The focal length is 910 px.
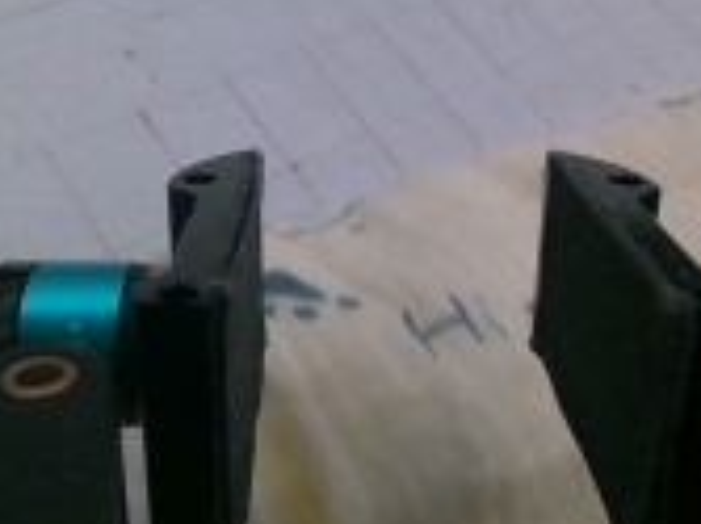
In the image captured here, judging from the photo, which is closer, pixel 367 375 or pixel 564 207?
pixel 564 207

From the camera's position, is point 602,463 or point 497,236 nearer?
point 602,463

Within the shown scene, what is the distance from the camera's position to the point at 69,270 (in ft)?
0.276

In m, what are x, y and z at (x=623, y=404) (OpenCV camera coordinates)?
(0.025, 0.013, 0.085)

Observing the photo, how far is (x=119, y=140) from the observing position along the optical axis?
0.548 ft

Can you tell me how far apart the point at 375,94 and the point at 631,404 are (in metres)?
0.120

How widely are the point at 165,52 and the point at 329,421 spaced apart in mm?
87

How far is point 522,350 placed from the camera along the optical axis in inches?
6.01

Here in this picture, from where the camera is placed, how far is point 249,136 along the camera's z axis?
0.579 feet

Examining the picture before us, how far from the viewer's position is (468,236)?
0.554ft

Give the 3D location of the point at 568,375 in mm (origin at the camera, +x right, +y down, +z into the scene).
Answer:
(23, 12, 99)

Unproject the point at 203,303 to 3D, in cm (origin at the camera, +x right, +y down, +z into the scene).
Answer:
(-1.2, 0.3, 7.4)

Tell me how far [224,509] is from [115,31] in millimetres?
126

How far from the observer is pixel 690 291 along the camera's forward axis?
0.255 ft

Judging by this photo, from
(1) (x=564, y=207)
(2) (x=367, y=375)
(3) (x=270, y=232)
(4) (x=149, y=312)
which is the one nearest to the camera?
(4) (x=149, y=312)

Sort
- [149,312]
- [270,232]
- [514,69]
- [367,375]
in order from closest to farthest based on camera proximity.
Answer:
[149,312]
[367,375]
[270,232]
[514,69]

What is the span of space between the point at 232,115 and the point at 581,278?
0.100 metres

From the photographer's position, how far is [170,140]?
17.0 centimetres

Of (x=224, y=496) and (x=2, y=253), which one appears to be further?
(x=2, y=253)

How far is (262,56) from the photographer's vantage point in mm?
188

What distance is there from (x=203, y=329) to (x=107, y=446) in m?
0.015

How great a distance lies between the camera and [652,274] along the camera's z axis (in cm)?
8.0
